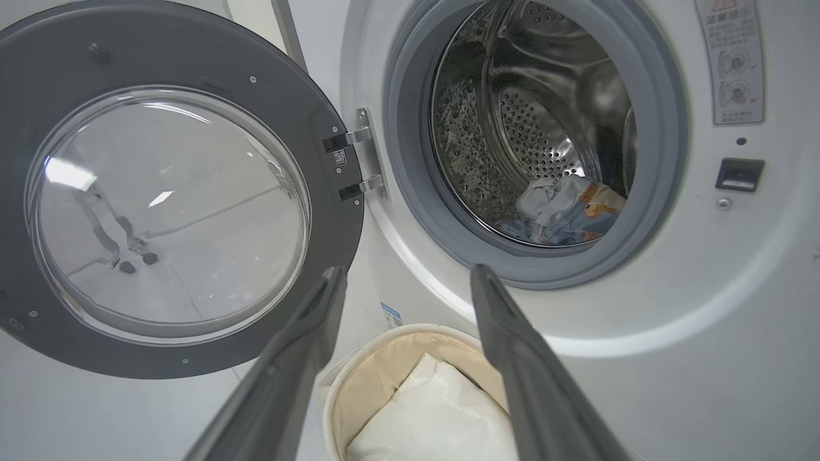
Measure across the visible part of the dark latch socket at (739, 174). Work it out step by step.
Actual size ≈ 2.0 cm
Edges: (738, 191), (741, 159)
Size in the image = sqrt((741 - 738)^2 + (191 - 159)^2) = 32 px
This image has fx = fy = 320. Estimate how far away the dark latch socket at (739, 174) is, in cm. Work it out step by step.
Depth = focal length * actual size / size in the image = 320 * 2.0 / 32 = 20.0 cm
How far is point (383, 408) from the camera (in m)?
0.48
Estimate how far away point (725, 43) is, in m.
0.17
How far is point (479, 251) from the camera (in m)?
0.42
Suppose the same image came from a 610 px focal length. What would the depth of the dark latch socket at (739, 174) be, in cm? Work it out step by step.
Depth = focal length * actual size / size in the image = 610 * 2.0 / 32 = 38.1 cm
